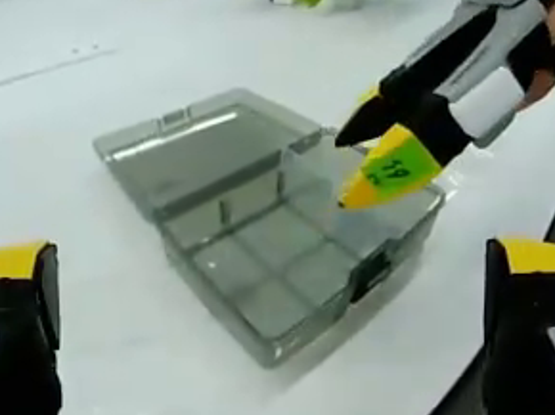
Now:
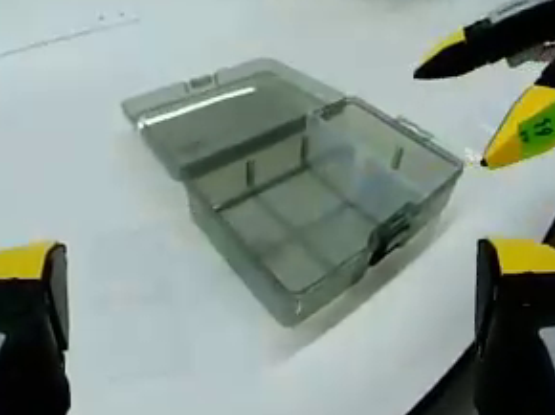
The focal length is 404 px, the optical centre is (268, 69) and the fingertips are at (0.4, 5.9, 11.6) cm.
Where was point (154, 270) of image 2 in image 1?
[129, 316]
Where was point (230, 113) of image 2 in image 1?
[204, 149]
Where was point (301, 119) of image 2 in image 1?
[275, 154]
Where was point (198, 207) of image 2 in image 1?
[171, 251]
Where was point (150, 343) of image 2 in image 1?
[130, 389]
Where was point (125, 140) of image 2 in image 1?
[97, 180]
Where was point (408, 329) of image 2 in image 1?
[394, 366]
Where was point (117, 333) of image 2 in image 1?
[97, 381]
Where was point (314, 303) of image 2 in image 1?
[295, 344]
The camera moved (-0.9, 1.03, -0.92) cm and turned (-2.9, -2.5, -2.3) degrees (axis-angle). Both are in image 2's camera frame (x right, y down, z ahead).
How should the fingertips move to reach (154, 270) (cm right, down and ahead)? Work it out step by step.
In image 1: (129, 316)
Lens distortion: too large to triangulate
Depth by eye ≈ 22.2 cm
Right of the camera ≈ -7.1 cm
Down from the camera ≈ 12.5 cm
Offset = (right, down, depth) − fingertips = (-7.1, 12.5, 22.2) − (0.4, 5.9, 11.6) = (-7.5, 6.6, 10.6) cm
Would closing now pinch that exact spot? no
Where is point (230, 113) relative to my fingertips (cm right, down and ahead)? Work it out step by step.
In image 1: (204, 149)
Lens distortion: too large to triangulate
Depth by eye ≈ 33.3 cm
Right of the camera = (x − centre x) × depth / focal length = (230 − 268) × 33.3 / 404 = -3.1 cm
Down from the camera = (y − centre y) × depth / focal length = (113 − 69) × 33.3 / 404 = 3.6 cm
Offset = (right, down, depth) − fingertips = (-3.1, 3.6, 33.3) − (0.4, 5.9, 11.6) = (-3.5, -2.3, 21.7) cm
Would closing now pinch that exact spot? no
